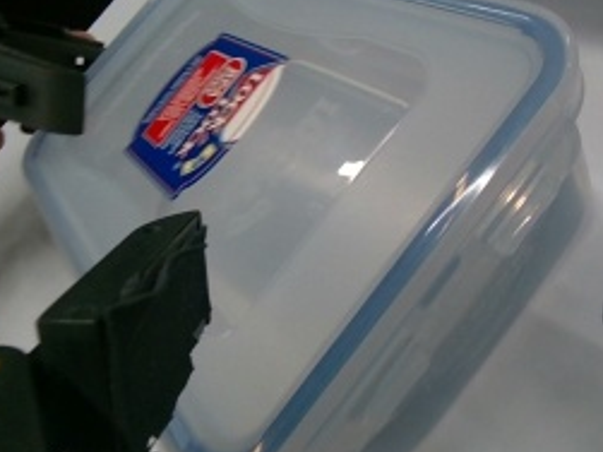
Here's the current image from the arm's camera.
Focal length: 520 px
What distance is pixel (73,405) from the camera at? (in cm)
6.9 centimeters.
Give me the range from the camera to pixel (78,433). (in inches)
2.8 inches.
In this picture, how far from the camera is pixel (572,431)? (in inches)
5.1 inches.
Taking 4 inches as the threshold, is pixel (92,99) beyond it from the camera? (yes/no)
Yes.
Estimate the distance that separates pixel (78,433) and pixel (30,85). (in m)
0.161 meters.
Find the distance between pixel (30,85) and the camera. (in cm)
19.5 centimeters.
